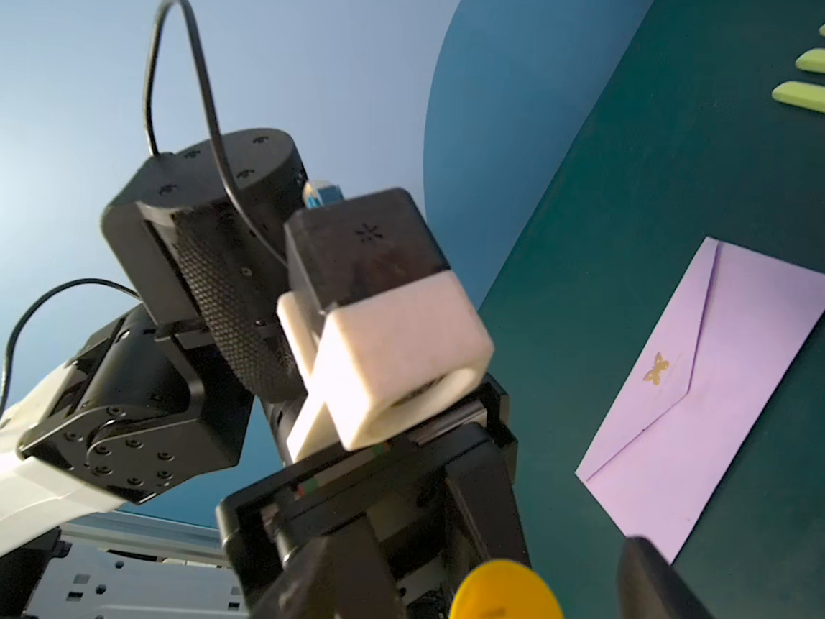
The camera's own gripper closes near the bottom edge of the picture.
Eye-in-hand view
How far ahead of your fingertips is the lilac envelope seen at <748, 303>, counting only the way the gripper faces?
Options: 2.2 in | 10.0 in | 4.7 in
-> 10.0 in
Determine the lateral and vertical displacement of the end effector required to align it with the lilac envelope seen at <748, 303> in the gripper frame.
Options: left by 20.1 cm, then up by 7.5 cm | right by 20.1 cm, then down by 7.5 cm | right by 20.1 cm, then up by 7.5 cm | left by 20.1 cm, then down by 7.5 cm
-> right by 20.1 cm, then down by 7.5 cm
